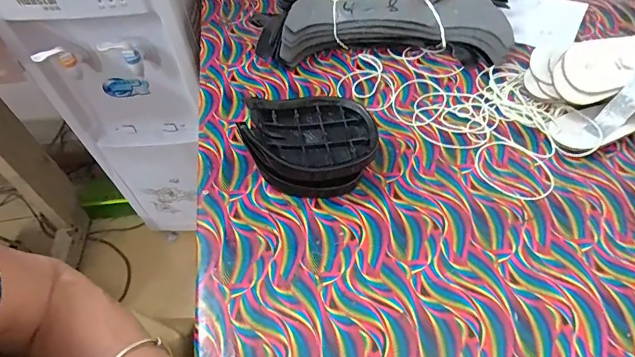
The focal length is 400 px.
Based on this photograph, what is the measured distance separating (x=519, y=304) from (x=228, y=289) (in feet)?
0.838

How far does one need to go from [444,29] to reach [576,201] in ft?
0.889

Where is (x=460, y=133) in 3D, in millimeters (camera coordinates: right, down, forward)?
(165, -52, 463)

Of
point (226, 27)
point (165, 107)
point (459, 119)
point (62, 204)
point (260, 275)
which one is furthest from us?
point (62, 204)

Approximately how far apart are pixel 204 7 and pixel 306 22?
0.237 m

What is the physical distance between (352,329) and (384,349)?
0.097ft

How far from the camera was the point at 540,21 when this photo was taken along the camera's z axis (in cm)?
58.9

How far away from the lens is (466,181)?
42.4 centimetres

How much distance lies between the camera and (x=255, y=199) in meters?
0.414

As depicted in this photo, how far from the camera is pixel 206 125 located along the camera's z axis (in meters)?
0.475

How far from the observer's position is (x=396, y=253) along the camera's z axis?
1.234 feet

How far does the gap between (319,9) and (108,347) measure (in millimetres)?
436

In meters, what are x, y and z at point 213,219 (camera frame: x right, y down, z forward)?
(-0.104, 0.042, 0.402)

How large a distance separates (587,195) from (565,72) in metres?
0.139

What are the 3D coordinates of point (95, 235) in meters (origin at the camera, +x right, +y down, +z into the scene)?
(-0.671, 0.173, 1.206)

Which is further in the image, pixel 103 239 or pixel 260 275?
pixel 103 239

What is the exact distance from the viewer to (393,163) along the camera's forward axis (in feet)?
1.430

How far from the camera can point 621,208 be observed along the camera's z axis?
40.4cm

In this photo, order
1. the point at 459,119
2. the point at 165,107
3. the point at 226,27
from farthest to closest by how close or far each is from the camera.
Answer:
the point at 165,107 → the point at 226,27 → the point at 459,119

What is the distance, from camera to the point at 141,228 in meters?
1.207

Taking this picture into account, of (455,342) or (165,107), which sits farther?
(165,107)

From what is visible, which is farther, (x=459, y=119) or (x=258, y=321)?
(x=459, y=119)

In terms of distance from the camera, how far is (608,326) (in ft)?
1.103
